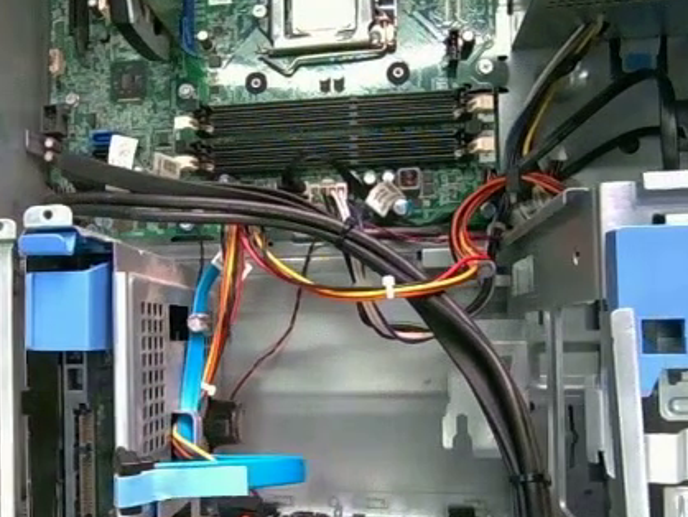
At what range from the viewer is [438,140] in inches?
13.37

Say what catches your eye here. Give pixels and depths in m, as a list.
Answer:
- metal drive cage [147,361]: 0.237 m

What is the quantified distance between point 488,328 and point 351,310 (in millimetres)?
85

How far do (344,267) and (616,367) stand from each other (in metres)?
0.212

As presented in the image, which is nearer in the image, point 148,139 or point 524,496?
point 524,496

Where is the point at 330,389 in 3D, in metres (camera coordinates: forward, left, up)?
(0.350, 0.008, -0.071)

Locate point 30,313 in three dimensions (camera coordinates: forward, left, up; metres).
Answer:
(0.202, 0.102, -0.018)

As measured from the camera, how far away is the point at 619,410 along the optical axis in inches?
6.04

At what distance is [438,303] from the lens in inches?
9.94

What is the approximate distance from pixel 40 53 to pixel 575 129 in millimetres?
284

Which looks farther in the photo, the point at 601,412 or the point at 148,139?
the point at 148,139

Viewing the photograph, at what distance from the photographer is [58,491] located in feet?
0.651

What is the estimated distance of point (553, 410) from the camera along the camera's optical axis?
23.4cm

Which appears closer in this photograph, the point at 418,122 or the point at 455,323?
the point at 455,323

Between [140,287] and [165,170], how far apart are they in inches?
3.06

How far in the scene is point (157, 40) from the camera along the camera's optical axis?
1.057 feet

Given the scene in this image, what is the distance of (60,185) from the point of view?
352mm

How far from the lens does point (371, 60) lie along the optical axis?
1.152ft
